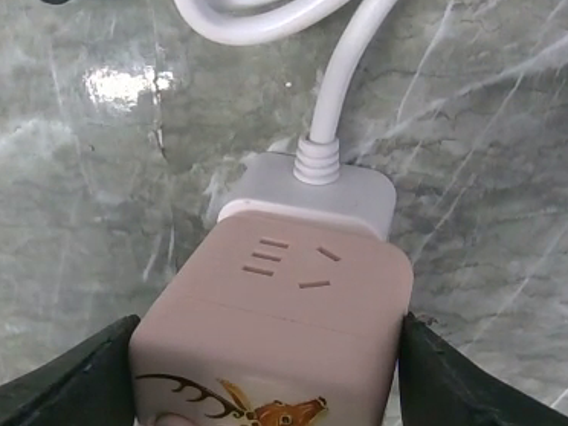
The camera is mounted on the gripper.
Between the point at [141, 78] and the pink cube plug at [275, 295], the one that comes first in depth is the pink cube plug at [275, 295].
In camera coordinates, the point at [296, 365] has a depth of 12.0 centimeters.
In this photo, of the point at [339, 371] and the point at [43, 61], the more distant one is the point at [43, 61].
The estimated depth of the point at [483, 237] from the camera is 18.9 centimeters.
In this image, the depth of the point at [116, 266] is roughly 23.6 centimeters.
